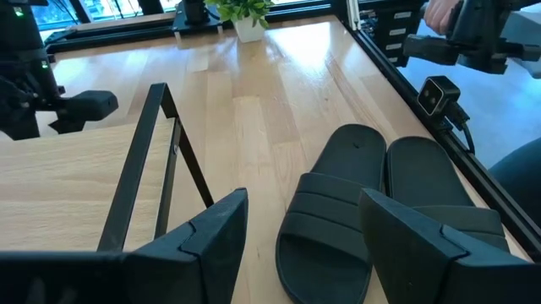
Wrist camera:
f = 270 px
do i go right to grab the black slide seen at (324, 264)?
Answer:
Yes
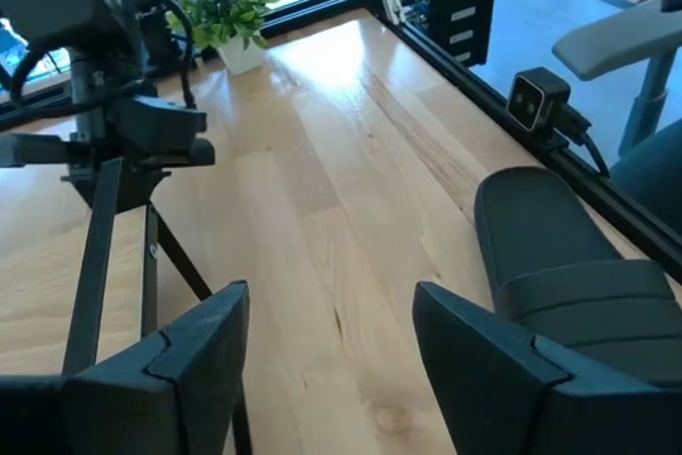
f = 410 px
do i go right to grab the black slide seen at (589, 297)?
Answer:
Yes
